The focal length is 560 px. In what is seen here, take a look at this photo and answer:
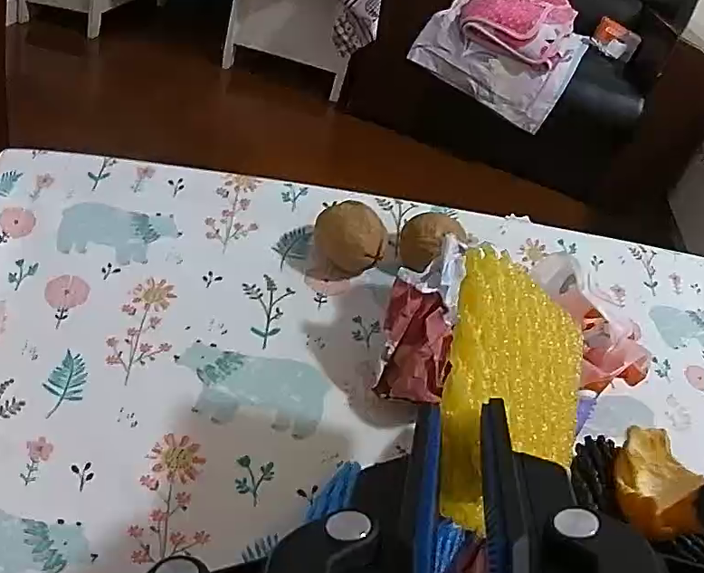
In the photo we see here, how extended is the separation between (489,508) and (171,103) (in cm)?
147.4

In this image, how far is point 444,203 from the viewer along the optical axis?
1.28 m

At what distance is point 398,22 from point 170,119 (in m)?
0.61

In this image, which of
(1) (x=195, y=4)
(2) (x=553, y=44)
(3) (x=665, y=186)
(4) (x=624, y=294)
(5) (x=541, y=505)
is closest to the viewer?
(5) (x=541, y=505)

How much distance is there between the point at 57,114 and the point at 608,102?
1.39 meters

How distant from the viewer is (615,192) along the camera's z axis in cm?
136.0

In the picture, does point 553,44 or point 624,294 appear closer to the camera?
point 624,294

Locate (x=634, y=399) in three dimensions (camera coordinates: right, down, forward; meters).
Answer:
(0.150, 0.063, 0.270)

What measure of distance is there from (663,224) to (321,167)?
936 mm

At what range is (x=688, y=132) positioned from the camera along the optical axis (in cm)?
120.3

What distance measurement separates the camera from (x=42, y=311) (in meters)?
0.23

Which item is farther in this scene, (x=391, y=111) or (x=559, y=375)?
(x=391, y=111)

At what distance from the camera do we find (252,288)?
0.883 feet

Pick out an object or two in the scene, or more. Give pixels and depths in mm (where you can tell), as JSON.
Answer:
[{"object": "floral table", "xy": [43, 390], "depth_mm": 202}, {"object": "yellow foam net", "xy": [512, 343]}, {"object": "orange peel", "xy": [649, 472], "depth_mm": 190}]

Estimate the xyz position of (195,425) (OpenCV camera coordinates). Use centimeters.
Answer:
(-6.3, 5.4, 21.0)

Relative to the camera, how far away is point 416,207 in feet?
1.08

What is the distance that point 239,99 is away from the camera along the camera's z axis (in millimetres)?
1442

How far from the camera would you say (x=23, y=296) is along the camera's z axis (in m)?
0.23
